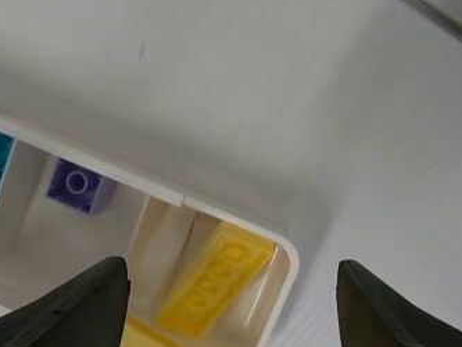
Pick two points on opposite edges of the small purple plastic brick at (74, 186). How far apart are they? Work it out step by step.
True size ~ 3.6 cm
Edges: (53, 177), (109, 201)
Size in pixels = sqrt((109 - 53)**2 + (201 - 177)**2) = 61 px
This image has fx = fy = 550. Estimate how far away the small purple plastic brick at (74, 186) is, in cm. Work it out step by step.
Depth = focal length * true size / size in pixels = 550 * 3.6 / 61 = 32.5 cm
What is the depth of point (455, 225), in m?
0.328
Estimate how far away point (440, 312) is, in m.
0.335
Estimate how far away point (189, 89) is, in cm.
34.1
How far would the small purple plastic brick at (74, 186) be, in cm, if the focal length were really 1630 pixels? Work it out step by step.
Depth = focal length * true size / size in pixels = 1630 * 3.6 / 61 = 96.2 cm
